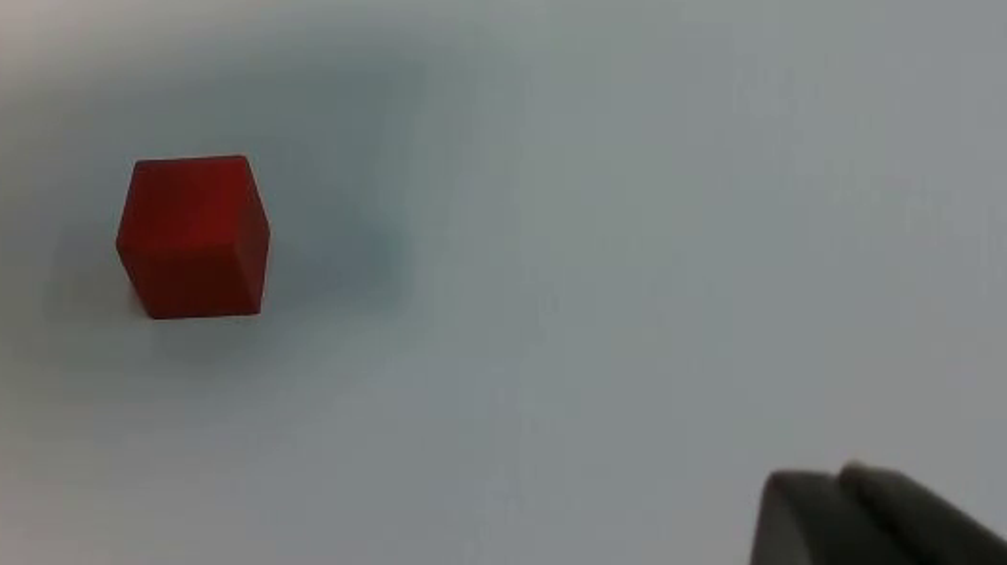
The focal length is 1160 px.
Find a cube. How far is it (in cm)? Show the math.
Position in the image: (193, 236)
Opposite edges: (189, 157), (197, 317)
Size in the image = √((197 - 189)² + (317 - 157)²) = 160 px
True size ≈ 6.9 cm
Depth = focal length × true size / size in the image = 1160 × 6.9 / 160 = 50.0 cm
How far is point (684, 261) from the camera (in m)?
0.492
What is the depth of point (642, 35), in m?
0.587
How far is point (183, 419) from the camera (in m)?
0.473
